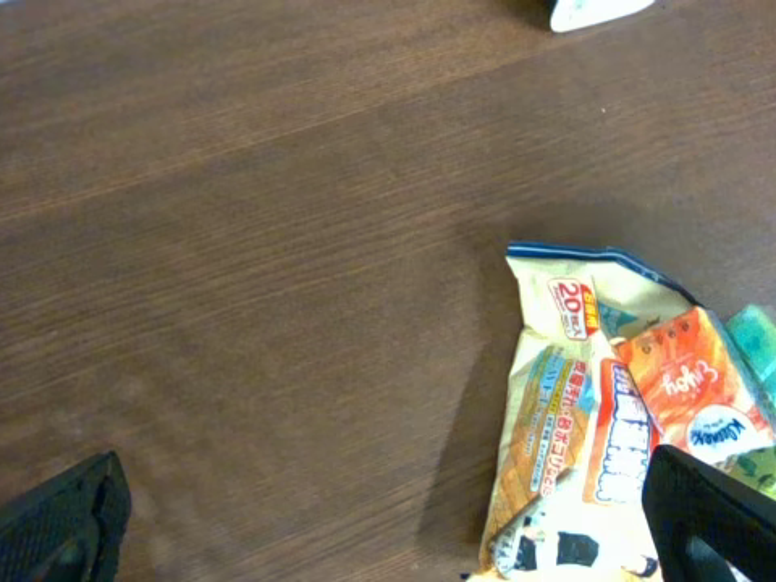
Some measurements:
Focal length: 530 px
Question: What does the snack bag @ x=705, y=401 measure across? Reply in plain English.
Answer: Maybe 5.3 cm.

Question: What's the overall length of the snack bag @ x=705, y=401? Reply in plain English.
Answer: My estimate is 7.6 cm.

